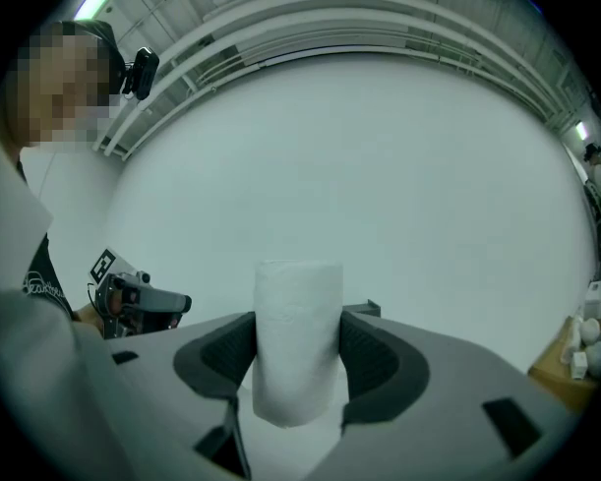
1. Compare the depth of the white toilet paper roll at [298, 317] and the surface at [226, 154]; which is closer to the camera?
That would be the white toilet paper roll at [298, 317].
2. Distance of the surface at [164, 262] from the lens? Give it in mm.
About 453 millimetres from the camera.
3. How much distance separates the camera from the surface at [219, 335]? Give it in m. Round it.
0.05 metres, roughly.
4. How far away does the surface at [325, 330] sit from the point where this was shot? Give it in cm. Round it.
Roughly 8 centimetres from the viewpoint.
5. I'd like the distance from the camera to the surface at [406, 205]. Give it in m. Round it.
0.33 metres or so.
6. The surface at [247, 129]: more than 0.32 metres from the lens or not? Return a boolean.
true
